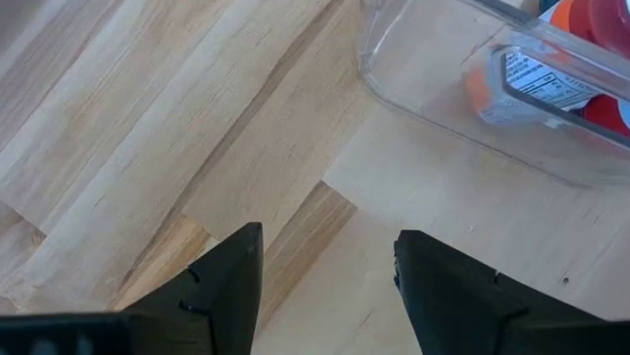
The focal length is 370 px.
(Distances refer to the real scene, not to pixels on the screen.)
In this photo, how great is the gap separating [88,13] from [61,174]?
0.08 metres

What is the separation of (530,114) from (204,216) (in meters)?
0.15

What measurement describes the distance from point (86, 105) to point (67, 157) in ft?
0.09

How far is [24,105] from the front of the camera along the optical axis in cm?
17.5

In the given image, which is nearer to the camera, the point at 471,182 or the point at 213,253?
the point at 213,253

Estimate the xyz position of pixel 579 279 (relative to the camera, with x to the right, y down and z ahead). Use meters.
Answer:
(0.126, 0.049, 0.179)

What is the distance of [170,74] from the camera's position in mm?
178

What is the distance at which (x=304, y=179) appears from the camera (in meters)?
0.18

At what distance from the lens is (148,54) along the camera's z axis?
17.8cm

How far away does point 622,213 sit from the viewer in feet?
0.60

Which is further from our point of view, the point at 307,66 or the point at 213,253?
the point at 307,66

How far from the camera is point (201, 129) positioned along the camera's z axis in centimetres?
17.7

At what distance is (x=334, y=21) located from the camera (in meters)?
0.18

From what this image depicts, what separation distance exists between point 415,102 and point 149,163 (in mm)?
133

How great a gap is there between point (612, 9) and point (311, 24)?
0.12m

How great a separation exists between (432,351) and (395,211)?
0.10m

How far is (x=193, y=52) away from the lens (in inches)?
7.06

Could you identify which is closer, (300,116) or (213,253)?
(213,253)

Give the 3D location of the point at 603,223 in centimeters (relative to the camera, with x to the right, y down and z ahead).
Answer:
(13.9, 2.2, 18.2)

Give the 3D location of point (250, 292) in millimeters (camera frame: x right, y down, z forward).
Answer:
(-15, 27, 84)

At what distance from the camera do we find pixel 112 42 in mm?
178
